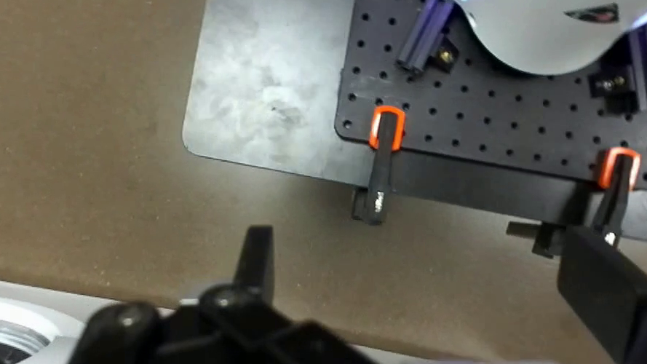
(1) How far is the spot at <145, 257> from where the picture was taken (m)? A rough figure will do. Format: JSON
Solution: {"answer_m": 1.3}
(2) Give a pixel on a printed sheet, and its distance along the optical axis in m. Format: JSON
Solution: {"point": null, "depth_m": null}
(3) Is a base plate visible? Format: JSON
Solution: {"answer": true}
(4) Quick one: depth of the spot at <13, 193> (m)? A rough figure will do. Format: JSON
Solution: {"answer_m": 1.3}
